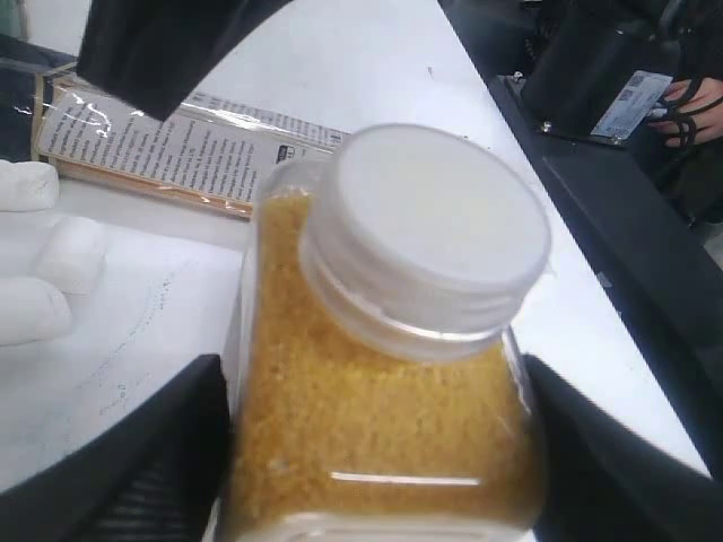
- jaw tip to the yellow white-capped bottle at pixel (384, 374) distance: 1.3 in
